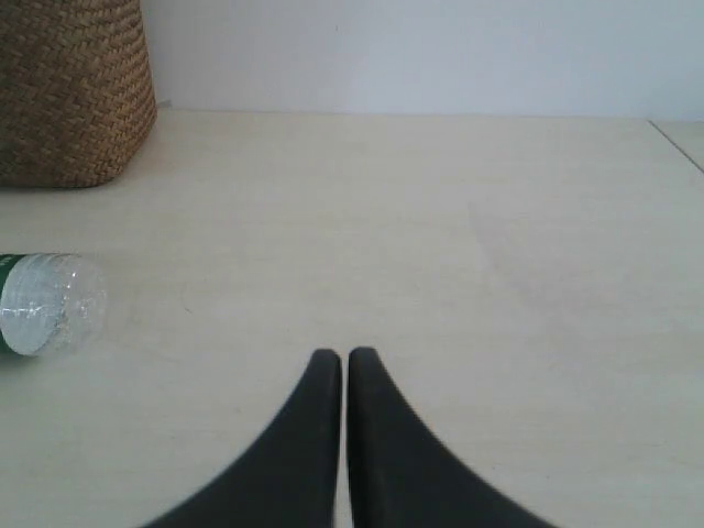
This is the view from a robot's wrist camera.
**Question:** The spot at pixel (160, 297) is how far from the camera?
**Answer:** 39.4 centimeters.

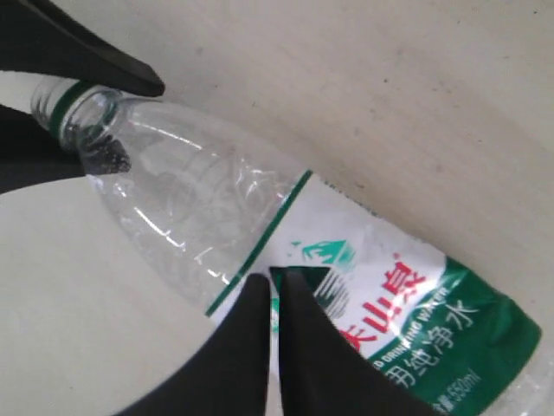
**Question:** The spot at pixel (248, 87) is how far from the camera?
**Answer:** 18.8 centimeters.

